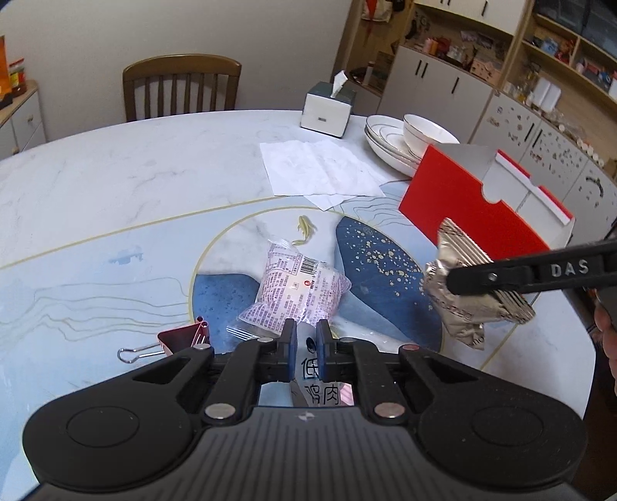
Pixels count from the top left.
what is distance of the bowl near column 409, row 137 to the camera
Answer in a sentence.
The bowl near column 409, row 137 appears at a camera distance of 0.440 meters.
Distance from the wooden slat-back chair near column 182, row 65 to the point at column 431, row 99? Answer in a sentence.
The direct distance between the point at column 431, row 99 and the wooden slat-back chair near column 182, row 65 works out to 1.921 meters.
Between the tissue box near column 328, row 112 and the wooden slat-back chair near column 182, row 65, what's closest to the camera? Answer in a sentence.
The nearer to the camera, of the tissue box near column 328, row 112 and the wooden slat-back chair near column 182, row 65, is the tissue box.
